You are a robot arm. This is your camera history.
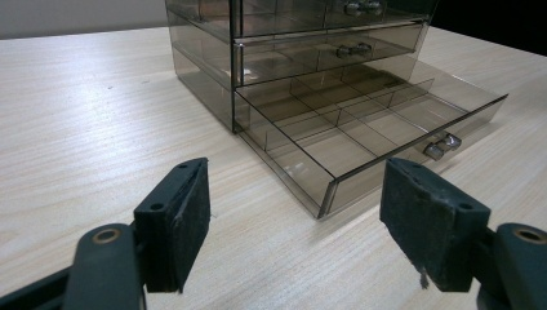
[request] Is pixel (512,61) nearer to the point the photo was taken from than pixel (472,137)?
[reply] No.
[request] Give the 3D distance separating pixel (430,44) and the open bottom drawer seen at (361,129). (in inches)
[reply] 14.4 in.
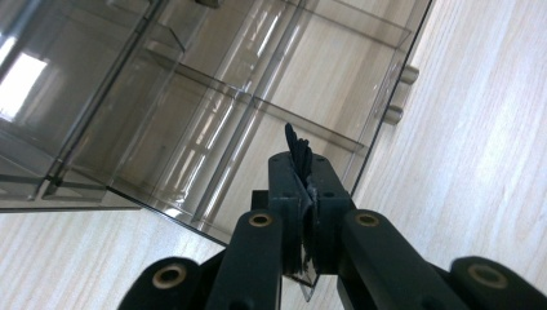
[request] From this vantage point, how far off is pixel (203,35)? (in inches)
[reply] 6.9 in.
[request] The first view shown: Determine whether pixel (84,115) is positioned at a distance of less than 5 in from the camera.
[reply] No.
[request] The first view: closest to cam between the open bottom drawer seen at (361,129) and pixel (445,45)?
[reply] The open bottom drawer seen at (361,129).
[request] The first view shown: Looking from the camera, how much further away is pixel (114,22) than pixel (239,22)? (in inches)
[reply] 15.6 in.
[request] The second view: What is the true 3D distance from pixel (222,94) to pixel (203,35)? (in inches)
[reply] 1.6 in.
